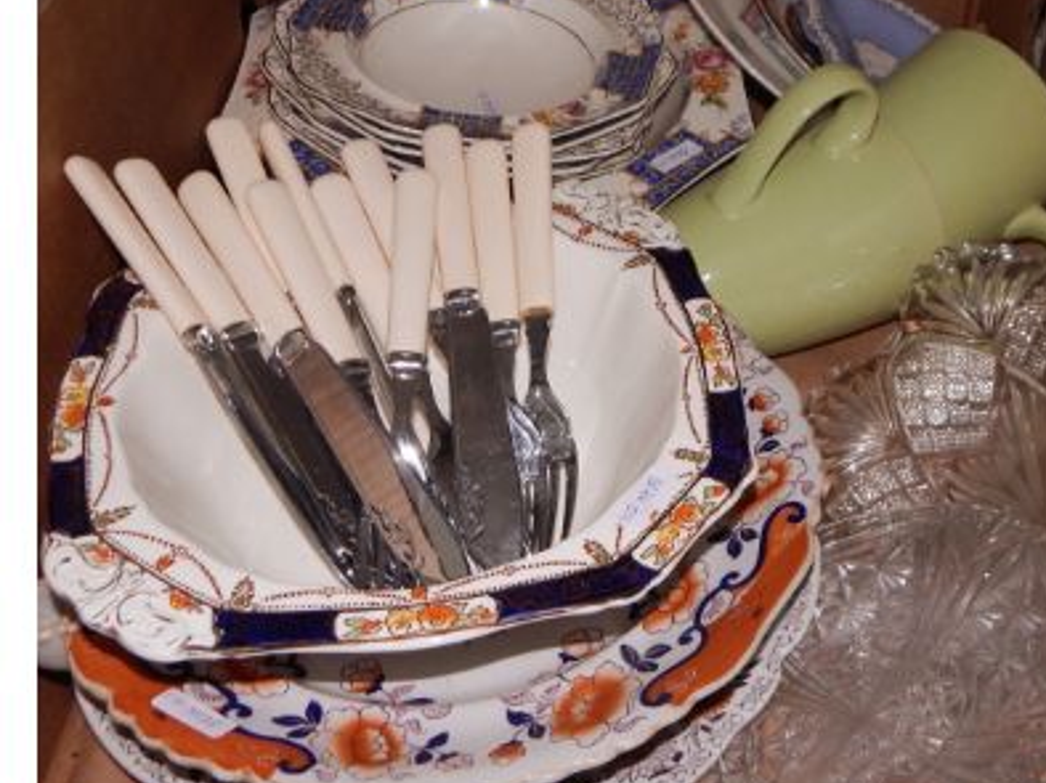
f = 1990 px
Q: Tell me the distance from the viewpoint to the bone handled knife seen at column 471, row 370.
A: Roughly 70.6 centimetres.
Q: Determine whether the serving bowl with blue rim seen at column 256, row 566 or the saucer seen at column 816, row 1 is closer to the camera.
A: The serving bowl with blue rim, I think.
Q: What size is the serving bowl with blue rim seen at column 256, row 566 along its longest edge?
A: Looks like 23.2 centimetres.
